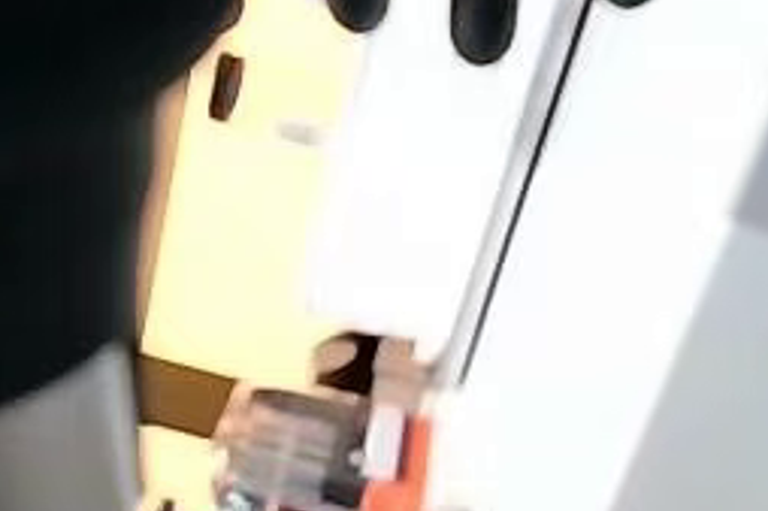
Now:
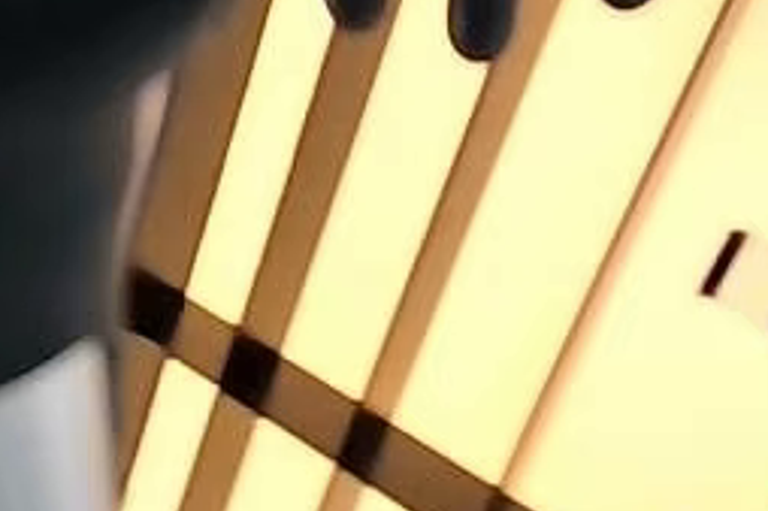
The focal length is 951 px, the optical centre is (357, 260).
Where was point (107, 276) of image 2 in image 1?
on the gripper
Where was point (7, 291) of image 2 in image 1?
on the gripper
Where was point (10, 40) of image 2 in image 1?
on the gripper
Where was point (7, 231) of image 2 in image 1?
on the gripper
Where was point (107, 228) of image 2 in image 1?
on the gripper
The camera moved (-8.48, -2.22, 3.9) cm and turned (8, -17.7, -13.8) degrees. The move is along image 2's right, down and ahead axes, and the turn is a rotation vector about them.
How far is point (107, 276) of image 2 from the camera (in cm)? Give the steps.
Match in image 1: it moves with the camera, so can't triangulate
Depth ≈ 7.3 cm
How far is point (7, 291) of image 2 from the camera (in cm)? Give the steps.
Match in image 1: it moves with the camera, so can't triangulate
Depth ≈ 6.6 cm
